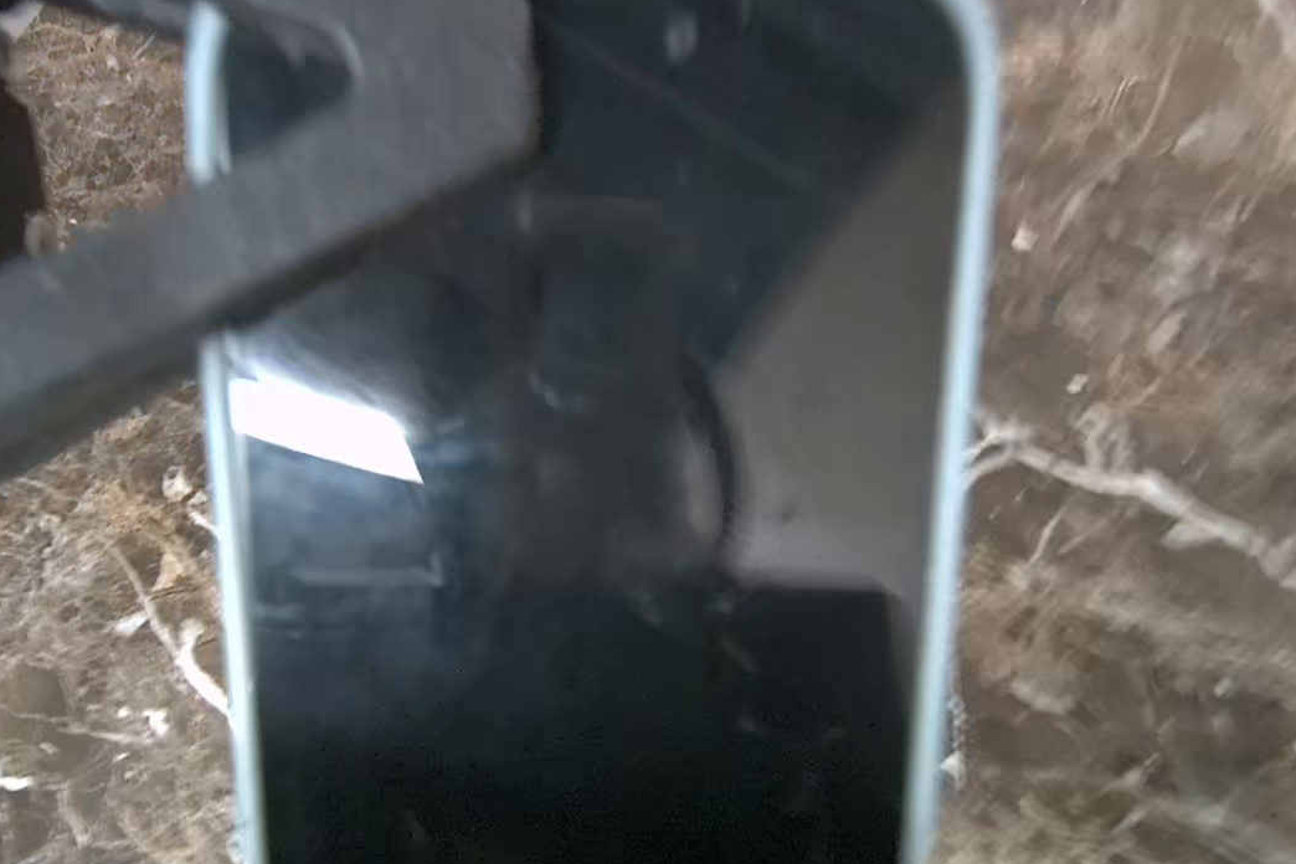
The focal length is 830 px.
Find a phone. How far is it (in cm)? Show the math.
Pixel: (587, 490)
Opposite edges: (224, 543), (954, 579)
Span in the image = √((954 − 224)² + (579 − 543)²) = 731 px
Physical span ≈ 7.3 cm
Distance = focal length × physical span ÷ span in the image = 830 × 7.3 ÷ 731 = 8.3 cm
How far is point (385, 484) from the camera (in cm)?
8.2
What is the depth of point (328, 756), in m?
0.087
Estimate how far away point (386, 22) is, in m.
0.069
